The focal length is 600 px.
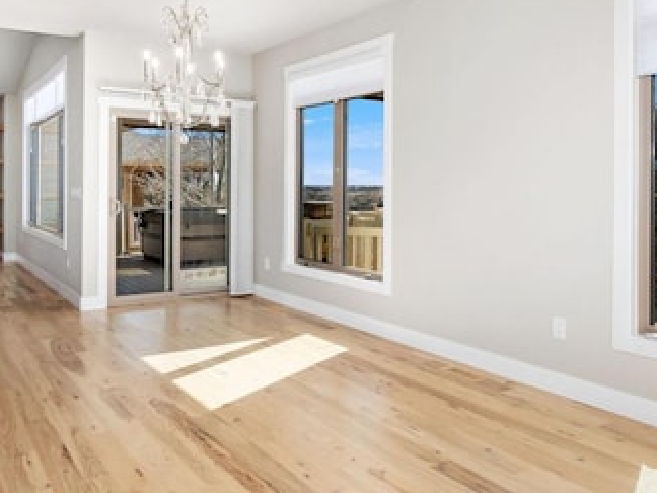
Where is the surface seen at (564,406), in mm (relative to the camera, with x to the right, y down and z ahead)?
(1290, 862, 3393)

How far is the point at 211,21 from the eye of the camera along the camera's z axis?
5.23 metres

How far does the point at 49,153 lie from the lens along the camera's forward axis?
7.78m

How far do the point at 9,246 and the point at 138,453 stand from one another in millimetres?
8573

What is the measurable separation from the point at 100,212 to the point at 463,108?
12.2 feet

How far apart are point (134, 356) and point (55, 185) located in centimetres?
407

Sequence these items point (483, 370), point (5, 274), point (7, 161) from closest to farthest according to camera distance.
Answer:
point (483, 370) < point (5, 274) < point (7, 161)

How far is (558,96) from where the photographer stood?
3.44m

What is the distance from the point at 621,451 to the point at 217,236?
4.77 metres

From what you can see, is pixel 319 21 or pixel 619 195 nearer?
pixel 619 195

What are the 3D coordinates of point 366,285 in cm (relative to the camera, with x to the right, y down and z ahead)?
(31, 31, 512)

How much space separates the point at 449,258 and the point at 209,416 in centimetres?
197

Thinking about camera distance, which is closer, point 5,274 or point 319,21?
point 319,21

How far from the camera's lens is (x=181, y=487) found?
8.16ft

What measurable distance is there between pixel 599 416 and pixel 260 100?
466 centimetres

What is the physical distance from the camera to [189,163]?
6.45m

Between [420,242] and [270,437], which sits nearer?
[270,437]

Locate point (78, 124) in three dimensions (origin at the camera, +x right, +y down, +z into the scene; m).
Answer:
(-2.53, -1.25, 6.00)

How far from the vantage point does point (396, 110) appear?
465cm

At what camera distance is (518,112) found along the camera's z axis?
369cm

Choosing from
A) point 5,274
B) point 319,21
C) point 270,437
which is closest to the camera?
point 270,437

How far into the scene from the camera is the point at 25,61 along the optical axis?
28.5 ft

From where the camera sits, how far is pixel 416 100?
4464 millimetres
